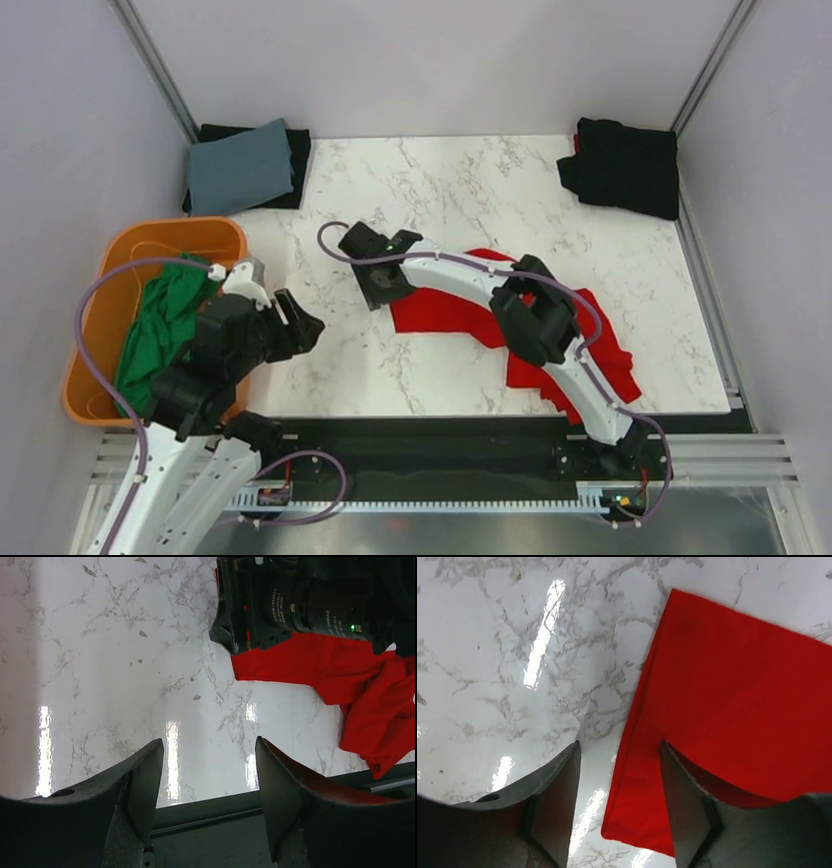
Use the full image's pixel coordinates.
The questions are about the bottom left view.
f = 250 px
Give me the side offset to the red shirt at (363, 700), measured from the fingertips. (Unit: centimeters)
right by 26.9
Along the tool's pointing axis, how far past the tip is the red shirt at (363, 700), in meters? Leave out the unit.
0.218
